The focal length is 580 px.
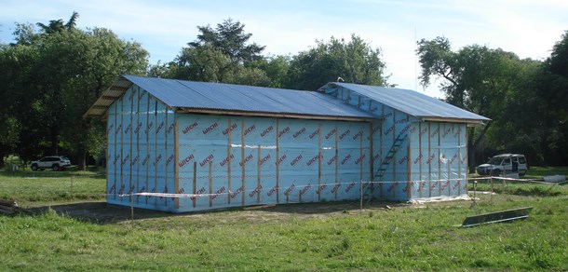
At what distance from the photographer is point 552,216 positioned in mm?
15719

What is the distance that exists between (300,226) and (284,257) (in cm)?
446

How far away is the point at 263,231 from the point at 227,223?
9.08 ft

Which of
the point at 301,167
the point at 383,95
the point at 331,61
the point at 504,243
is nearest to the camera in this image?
the point at 504,243

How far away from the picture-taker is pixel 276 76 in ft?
236

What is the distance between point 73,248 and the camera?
11.9 metres

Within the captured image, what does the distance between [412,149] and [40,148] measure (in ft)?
163

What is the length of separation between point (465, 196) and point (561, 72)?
25950 mm

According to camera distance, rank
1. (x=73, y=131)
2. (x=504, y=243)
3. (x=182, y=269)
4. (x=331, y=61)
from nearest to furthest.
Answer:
(x=182, y=269) → (x=504, y=243) → (x=73, y=131) → (x=331, y=61)

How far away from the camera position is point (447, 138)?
26.5 meters

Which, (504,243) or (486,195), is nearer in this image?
(504,243)

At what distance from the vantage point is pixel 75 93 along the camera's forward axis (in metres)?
46.0

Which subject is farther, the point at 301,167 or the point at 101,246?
the point at 301,167

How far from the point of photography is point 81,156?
51.0 m

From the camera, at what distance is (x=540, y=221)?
15.1 meters

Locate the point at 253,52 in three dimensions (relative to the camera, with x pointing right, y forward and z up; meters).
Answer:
(-4.06, 77.44, 11.19)

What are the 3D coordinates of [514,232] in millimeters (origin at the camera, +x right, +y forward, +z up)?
(5446, 13633, -2277)

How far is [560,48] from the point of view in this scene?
156 feet

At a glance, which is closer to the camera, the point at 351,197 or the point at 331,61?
the point at 351,197

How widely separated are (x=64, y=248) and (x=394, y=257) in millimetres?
6607

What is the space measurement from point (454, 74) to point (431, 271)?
4794cm

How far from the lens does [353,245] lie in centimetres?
1209

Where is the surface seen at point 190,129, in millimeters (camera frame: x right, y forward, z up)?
(-3320, 20469, 215)
